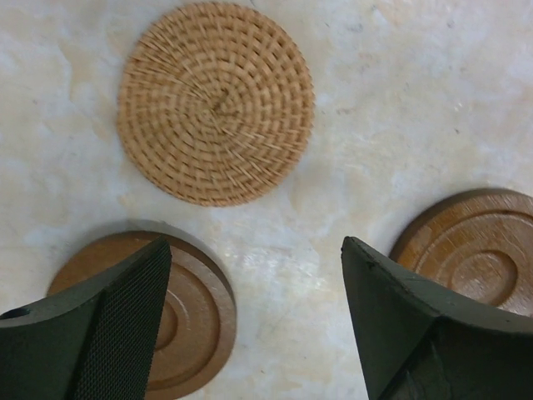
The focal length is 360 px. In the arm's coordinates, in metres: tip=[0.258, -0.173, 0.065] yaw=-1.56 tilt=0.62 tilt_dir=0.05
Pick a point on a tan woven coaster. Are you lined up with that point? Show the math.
Tan woven coaster: at (216, 97)
Spot straight below the gripper: (258, 212)
Offset right in the image ~ -0.021 m
Offset up in the image ~ 0.060 m
Image right, in the arm's axes = (cos(yaw), sin(yaw)) = (cos(-1.56), sin(-1.56)) = (0.011, -1.000)
Image up, in the arm's axes = (-sin(yaw), cos(yaw)) = (1.000, 0.011)
Move = offset right * image right + offset up * image up = -0.021 * (0.011, -1.000) + 0.060 * (1.000, 0.011) = (0.060, 0.022) m
Goal = tip + move = (0.258, -0.173) + (0.060, 0.022) = (0.318, -0.151) m
Length of the move = sqrt(0.060**2 + 0.022**2) = 0.064 m
Lined up (within 0.02 m)? 0.064 >= 0.02, so no
